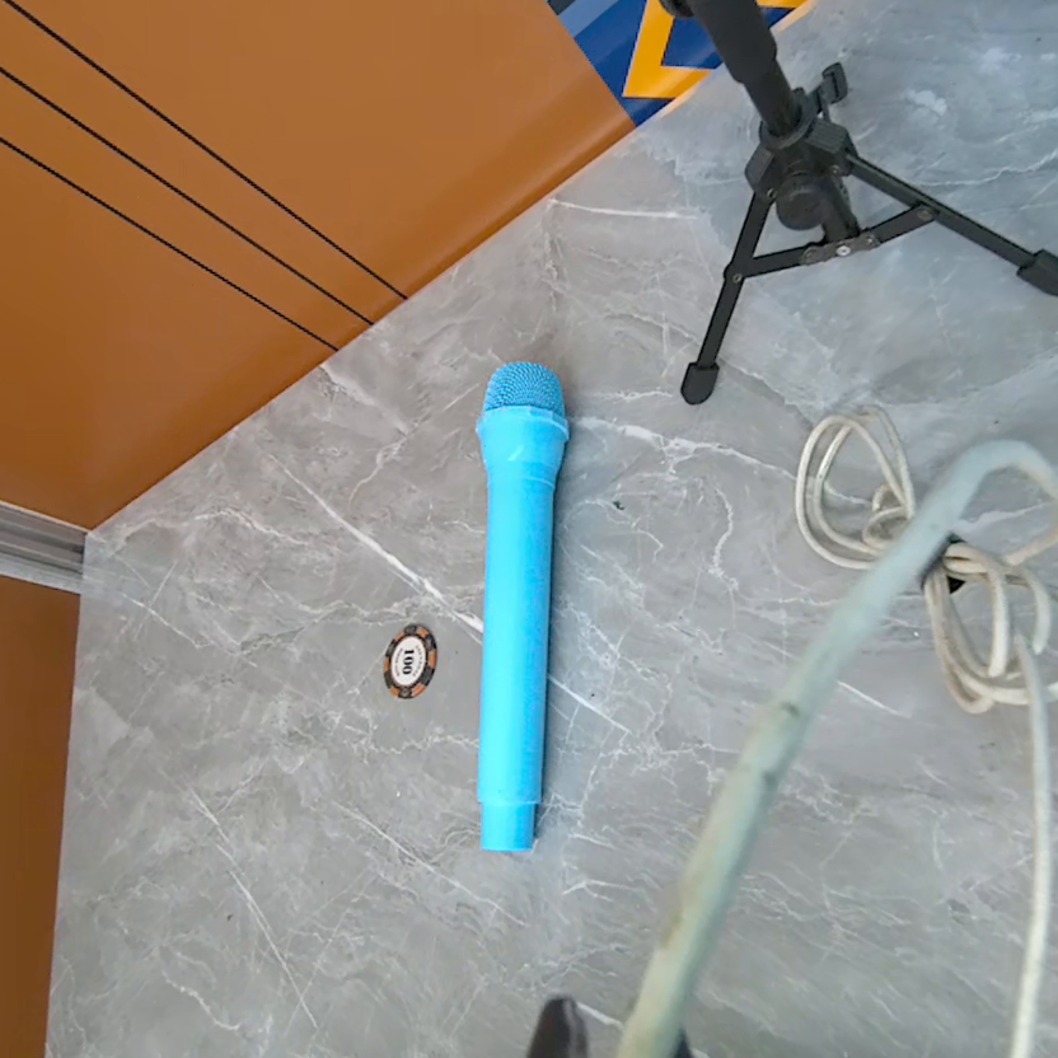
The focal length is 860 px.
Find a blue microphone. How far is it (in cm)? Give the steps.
Pixel: (522, 429)
Edge pixels: (523, 363), (523, 850)
Span in the image = 850 - 363 = 487 px
True span ≈ 22.8 cm
Depth = focal length · true span / span in the image = 860 · 22.8 / 487 = 40.3 cm
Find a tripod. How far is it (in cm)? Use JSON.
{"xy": [801, 169], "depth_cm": 33.7}
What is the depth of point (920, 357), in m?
0.38
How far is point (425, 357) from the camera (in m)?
0.56
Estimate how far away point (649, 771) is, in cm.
39.8
